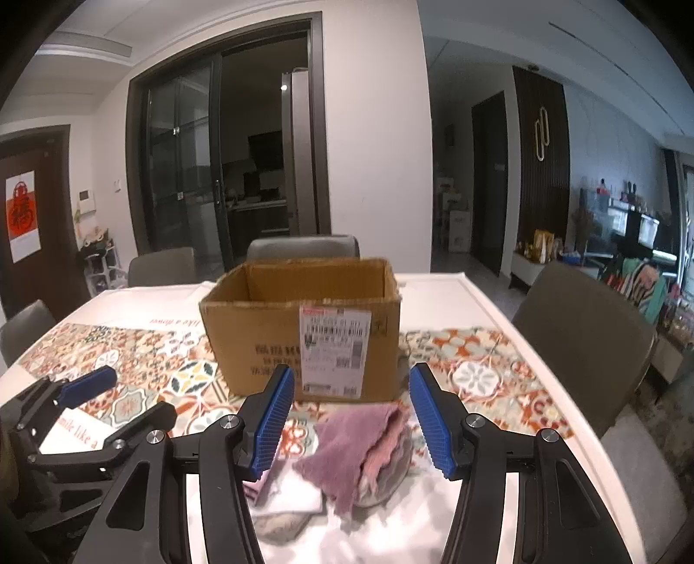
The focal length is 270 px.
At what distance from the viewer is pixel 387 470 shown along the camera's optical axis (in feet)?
0.62

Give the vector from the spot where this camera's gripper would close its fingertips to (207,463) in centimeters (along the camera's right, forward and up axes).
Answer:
(-4.0, -7.4, -0.8)

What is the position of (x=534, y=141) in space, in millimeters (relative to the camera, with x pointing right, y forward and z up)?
(1709, 1730, 1473)

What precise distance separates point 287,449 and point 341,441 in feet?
0.28

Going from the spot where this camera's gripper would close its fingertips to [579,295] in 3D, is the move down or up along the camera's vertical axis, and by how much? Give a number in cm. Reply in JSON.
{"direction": "up", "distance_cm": 4.3}

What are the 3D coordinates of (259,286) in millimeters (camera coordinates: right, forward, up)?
(-149, 418, 20)

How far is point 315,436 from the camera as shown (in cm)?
28.6

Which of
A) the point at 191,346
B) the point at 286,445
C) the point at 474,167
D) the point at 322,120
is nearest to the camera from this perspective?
the point at 286,445

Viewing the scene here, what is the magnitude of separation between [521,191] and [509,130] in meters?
0.69

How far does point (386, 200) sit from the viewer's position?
1.42m

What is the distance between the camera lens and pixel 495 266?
2729 mm

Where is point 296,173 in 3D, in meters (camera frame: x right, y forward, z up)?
(-0.353, 1.563, 0.805)

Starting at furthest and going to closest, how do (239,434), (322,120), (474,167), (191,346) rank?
(474,167), (322,120), (191,346), (239,434)

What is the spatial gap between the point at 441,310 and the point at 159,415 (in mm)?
536

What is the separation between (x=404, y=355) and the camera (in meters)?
0.42

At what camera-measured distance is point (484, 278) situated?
8.642ft

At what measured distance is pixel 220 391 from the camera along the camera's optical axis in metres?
0.35

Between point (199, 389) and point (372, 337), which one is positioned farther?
point (199, 389)

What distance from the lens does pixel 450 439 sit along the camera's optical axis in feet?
0.23

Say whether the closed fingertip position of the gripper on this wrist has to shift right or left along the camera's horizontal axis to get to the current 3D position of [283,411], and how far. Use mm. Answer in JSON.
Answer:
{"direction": "left", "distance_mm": 28}

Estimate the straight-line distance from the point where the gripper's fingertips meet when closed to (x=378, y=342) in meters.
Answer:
0.16

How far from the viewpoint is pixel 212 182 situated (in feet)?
4.81

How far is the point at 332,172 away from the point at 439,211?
8.499 ft

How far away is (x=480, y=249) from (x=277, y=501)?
3515 mm

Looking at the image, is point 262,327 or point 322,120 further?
point 322,120

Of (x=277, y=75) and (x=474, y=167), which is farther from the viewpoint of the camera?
(x=474, y=167)

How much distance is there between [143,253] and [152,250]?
0.08 m
